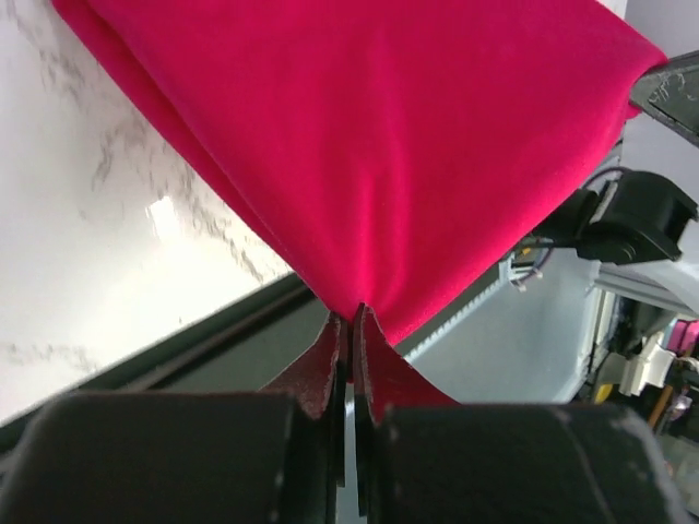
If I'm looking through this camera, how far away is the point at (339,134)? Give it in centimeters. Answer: 17.1 centimeters
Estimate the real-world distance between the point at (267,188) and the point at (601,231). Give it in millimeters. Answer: 381 millimeters
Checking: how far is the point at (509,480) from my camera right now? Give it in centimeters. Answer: 3.0 centimeters
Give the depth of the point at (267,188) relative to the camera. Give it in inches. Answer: 5.9 inches
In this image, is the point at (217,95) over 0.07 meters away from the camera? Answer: yep
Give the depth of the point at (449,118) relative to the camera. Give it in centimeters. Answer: 18.8 centimeters
